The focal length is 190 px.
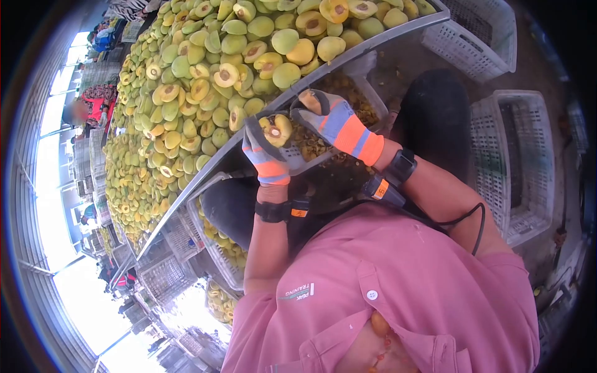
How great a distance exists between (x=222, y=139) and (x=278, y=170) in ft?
0.84

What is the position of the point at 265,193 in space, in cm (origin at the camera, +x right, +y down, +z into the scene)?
(-6.6, -0.7, 33.6)

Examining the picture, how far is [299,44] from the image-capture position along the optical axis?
285 mm

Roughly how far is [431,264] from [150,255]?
9.968 feet

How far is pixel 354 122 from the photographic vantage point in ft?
0.85

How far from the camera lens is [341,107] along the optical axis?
25.5cm

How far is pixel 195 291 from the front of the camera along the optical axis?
1819 mm

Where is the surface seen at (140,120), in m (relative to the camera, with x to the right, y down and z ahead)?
(-0.538, -0.255, 0.422)

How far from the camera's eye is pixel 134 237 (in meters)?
1.07

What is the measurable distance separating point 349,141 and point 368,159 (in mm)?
40

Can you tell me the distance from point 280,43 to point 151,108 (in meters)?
0.47

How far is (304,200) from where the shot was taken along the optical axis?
0.34 m

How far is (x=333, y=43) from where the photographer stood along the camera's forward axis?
10.44 inches

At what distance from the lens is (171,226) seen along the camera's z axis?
44.75 inches

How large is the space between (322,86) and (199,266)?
1725 millimetres

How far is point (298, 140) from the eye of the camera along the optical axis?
71.6 centimetres

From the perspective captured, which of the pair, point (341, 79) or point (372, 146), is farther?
point (341, 79)

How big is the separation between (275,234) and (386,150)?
0.24 metres

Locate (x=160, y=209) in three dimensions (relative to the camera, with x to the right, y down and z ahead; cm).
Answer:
(-62.5, 5.4, 66.7)
